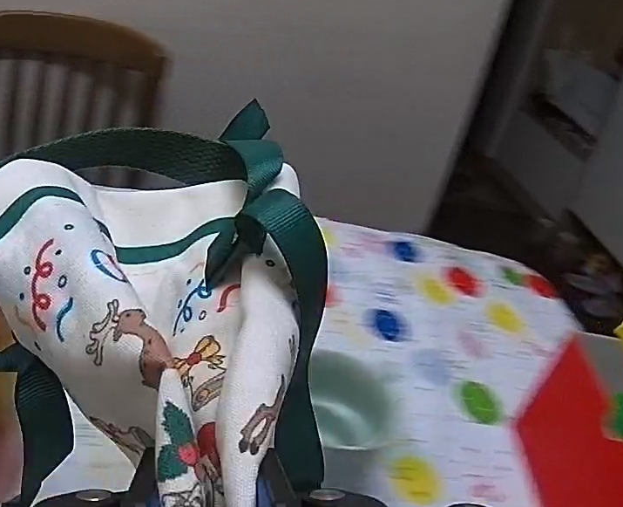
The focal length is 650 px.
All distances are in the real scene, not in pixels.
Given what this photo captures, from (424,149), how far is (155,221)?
1.38 metres

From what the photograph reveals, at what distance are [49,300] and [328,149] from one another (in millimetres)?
1309

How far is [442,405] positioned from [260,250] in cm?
40.4

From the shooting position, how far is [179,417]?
118 mm

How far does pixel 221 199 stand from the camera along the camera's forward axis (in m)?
0.17

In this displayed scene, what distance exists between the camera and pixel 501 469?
1.563 feet

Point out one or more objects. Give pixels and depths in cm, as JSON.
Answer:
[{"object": "Christmas-print cloth", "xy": [126, 284], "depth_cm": 13.8}, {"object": "red box", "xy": [589, 458], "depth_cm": 41.6}]

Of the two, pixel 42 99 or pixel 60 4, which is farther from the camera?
pixel 42 99

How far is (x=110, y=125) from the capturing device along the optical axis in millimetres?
1189

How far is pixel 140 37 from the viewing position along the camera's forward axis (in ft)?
3.58

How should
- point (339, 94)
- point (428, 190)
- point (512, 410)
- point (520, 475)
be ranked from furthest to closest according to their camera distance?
1. point (428, 190)
2. point (339, 94)
3. point (512, 410)
4. point (520, 475)

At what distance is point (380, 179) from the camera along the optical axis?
149.5cm

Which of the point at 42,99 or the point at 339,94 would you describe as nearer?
the point at 42,99

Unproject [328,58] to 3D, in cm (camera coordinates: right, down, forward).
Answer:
(4.2, -39.8, 130.3)

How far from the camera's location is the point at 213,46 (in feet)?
4.02

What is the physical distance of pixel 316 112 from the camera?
1.36 metres

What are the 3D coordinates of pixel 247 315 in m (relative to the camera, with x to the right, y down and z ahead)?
(-0.014, 0.014, 0.145)

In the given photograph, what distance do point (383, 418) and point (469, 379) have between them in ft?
0.60
